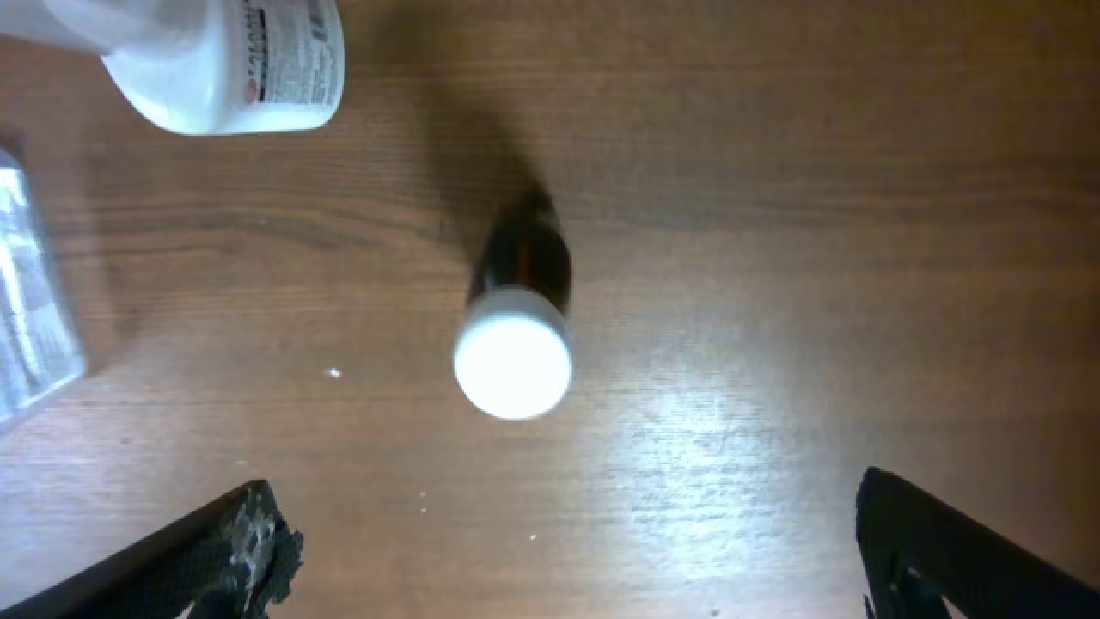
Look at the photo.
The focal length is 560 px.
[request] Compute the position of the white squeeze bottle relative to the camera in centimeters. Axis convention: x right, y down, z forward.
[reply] [-7.7, -5.8, 13.2]
